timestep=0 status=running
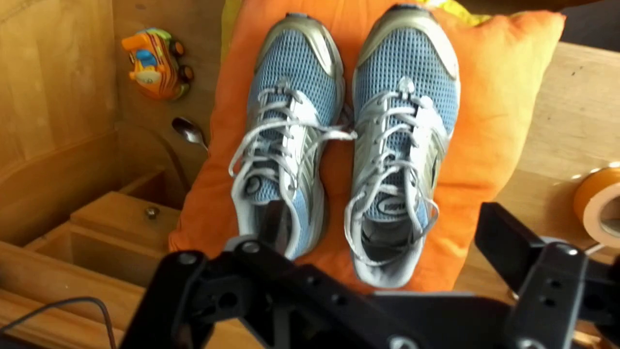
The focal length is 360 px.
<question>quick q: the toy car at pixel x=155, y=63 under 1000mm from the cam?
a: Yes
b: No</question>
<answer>a: Yes</answer>
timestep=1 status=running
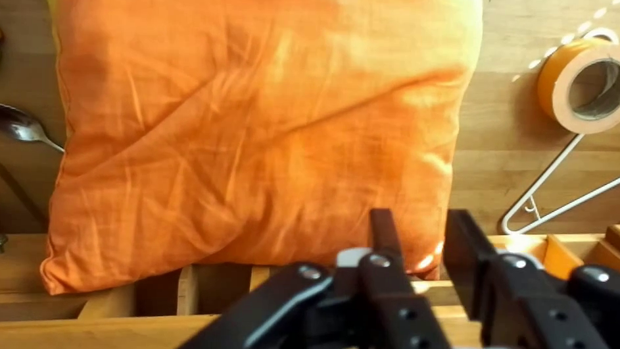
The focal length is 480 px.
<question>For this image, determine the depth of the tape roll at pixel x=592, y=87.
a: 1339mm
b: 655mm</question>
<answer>b: 655mm</answer>
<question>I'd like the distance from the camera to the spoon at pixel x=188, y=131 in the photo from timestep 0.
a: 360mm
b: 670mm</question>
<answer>b: 670mm</answer>
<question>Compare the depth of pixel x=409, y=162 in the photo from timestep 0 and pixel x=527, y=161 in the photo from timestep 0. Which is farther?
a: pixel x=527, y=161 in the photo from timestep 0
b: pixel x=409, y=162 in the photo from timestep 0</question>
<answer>a: pixel x=527, y=161 in the photo from timestep 0</answer>
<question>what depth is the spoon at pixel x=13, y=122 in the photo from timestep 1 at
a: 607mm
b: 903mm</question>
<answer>a: 607mm</answer>
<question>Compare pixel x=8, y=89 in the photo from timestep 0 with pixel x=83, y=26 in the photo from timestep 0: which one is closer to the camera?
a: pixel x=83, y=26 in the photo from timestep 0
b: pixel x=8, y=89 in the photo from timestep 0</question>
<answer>b: pixel x=8, y=89 in the photo from timestep 0</answer>
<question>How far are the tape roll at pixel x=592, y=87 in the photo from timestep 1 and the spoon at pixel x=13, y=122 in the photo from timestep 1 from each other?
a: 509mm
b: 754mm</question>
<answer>b: 754mm</answer>
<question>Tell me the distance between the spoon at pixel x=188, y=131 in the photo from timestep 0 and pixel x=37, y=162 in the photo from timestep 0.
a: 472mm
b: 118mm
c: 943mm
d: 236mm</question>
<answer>d: 236mm</answer>
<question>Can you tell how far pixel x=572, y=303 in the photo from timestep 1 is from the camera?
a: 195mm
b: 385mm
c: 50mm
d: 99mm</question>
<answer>d: 99mm</answer>
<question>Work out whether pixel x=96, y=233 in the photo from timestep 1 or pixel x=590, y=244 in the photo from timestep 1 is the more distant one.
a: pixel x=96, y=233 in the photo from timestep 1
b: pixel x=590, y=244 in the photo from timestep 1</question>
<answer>b: pixel x=590, y=244 in the photo from timestep 1</answer>
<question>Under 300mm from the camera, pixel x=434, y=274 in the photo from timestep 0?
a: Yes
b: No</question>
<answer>b: No</answer>
